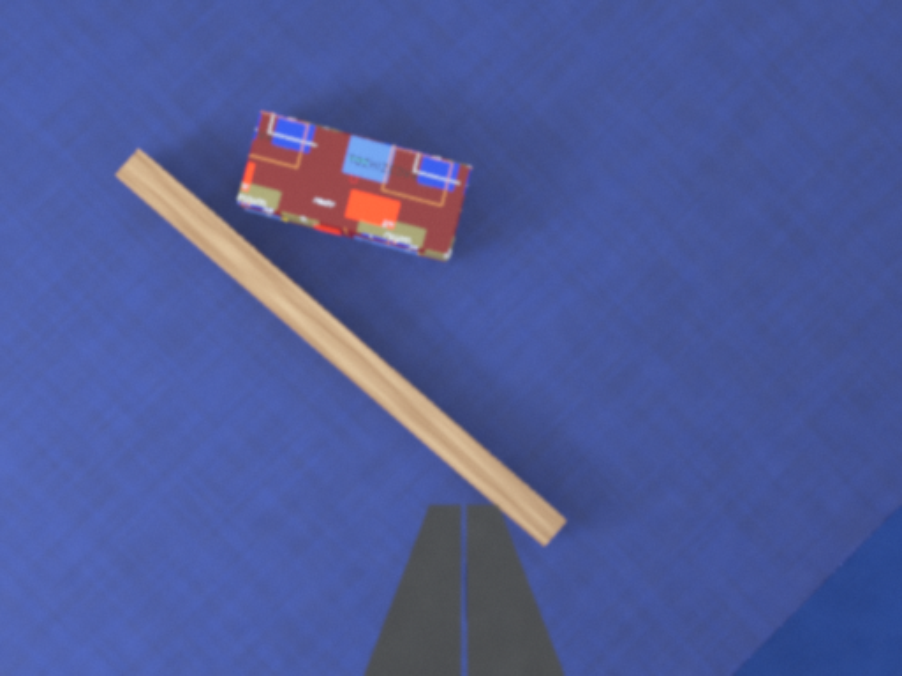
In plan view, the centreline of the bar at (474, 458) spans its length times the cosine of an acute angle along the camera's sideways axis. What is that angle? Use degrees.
41

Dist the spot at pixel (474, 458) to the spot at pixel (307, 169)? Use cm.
15.8

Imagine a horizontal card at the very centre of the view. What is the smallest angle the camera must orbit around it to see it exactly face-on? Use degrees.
4

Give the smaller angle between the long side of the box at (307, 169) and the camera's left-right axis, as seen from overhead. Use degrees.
14

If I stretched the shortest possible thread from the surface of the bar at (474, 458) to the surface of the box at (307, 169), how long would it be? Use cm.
1.2

